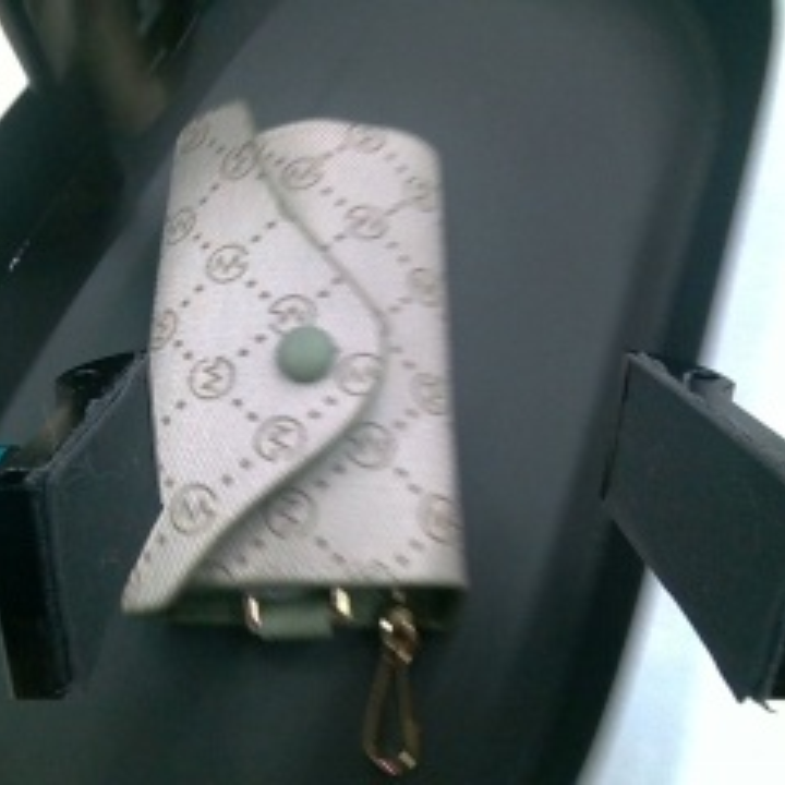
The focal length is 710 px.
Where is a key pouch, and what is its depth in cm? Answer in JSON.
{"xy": [309, 531], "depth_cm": 12.5}
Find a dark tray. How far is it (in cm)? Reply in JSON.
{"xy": [583, 103], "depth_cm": 19.4}
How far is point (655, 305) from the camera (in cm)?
16.6
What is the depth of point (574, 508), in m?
0.148
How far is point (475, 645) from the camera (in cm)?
13.8
